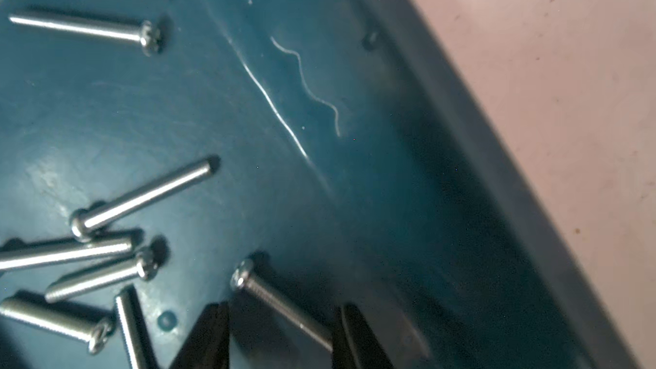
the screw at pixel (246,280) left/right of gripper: left
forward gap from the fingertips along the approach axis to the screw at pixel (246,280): 11mm
